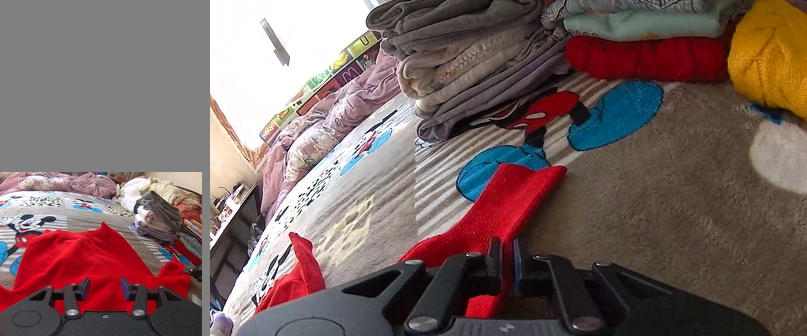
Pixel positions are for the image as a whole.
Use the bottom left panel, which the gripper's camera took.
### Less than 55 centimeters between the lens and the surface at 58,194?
no

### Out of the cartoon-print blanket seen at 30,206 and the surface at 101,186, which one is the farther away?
the surface at 101,186

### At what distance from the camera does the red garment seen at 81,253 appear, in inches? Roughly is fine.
10 inches

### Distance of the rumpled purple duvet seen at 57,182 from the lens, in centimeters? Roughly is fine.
104 centimeters

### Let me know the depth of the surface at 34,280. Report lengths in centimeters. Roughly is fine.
17 centimeters

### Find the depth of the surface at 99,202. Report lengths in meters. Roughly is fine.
0.97 meters

